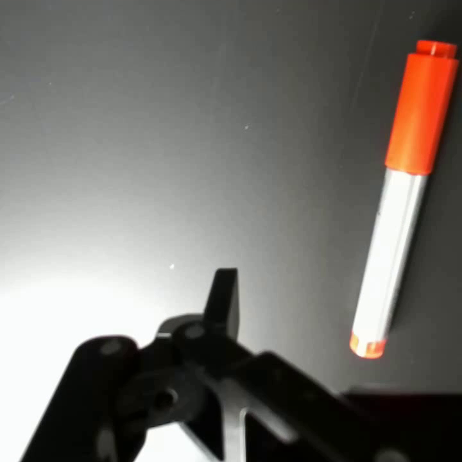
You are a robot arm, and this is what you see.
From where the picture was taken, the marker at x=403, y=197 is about 193 mm away.
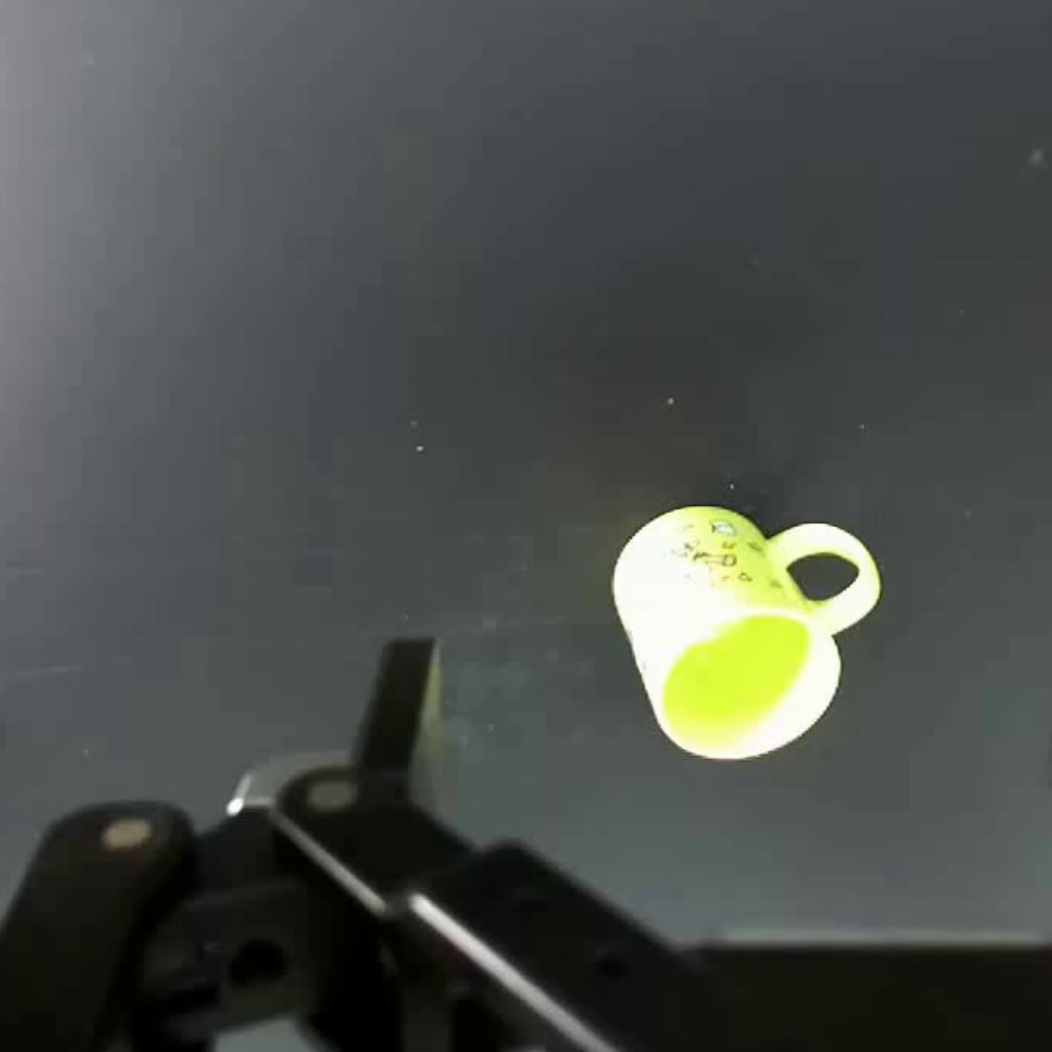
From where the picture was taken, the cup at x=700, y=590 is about 520 mm away.
